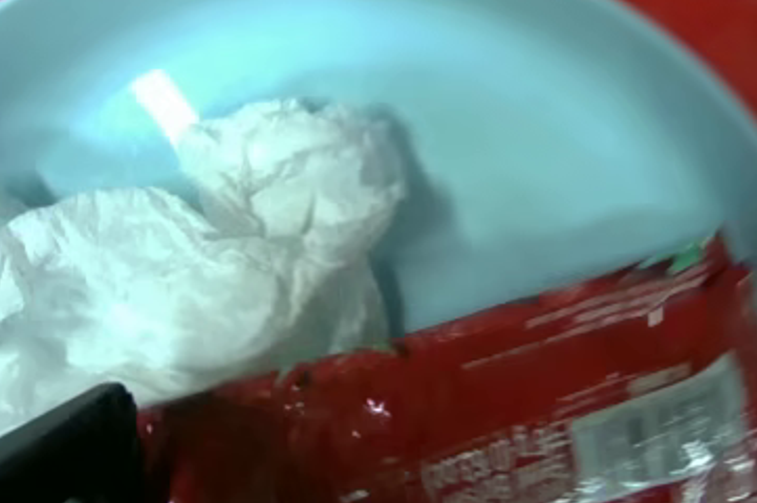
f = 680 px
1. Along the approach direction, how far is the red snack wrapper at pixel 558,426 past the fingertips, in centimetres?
0.6 centimetres.
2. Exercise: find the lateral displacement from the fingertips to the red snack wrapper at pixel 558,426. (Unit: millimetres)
Right by 14 millimetres.
